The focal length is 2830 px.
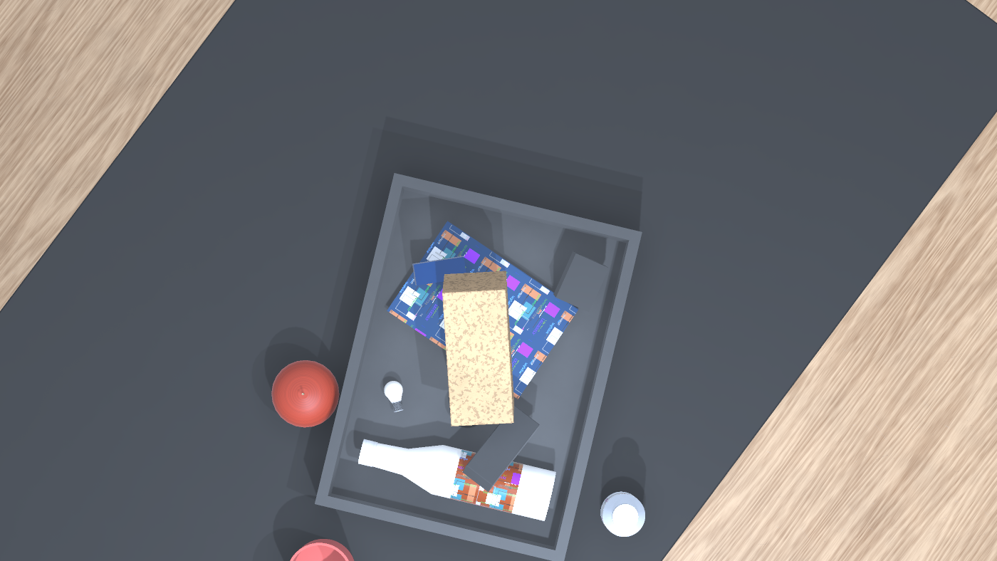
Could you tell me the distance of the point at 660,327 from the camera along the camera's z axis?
3.402 metres

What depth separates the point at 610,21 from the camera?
3.414 meters

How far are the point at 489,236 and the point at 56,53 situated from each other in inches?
39.19

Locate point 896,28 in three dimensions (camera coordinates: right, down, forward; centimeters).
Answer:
(48.0, -30.4, 341.4)

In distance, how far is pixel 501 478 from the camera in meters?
3.334

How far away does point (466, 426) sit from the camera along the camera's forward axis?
336.5 cm

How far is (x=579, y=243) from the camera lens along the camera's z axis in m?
3.402

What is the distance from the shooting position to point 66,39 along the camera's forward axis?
412.0cm

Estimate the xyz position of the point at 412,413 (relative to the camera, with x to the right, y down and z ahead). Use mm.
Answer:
(-103, 159, 3395)

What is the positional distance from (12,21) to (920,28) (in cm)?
140.9

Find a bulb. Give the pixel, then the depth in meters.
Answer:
(394, 394), 3.374 meters

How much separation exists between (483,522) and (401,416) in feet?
0.526

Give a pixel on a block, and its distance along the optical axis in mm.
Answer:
(500, 450), 3315 mm

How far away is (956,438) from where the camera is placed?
4.101m

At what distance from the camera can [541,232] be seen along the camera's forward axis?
3402mm

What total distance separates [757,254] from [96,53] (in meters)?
1.185
